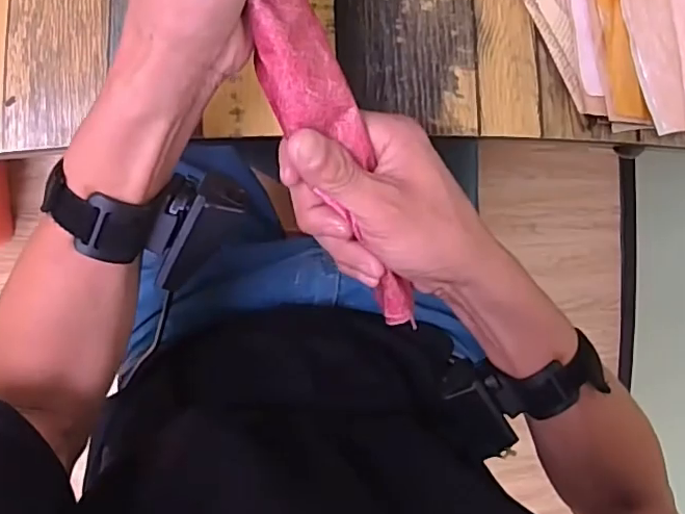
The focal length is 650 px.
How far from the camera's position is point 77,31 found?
1.143ft

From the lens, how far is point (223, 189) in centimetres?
31.5

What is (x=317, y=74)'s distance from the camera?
0.285 metres

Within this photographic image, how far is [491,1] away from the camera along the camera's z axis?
1.250 ft

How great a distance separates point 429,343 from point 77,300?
31.4cm

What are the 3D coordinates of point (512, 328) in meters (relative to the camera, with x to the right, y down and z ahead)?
(0.097, 0.040, 0.357)

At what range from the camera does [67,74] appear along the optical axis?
350 mm

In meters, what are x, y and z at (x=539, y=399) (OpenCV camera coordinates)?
(0.123, 0.087, 0.380)

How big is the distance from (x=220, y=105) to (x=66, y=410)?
197mm

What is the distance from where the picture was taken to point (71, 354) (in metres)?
0.317

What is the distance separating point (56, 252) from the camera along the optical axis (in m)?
0.293

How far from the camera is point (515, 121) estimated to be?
387mm

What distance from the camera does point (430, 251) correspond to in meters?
0.324

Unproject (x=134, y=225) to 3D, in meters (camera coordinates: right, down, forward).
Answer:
(-0.098, -0.015, 0.294)
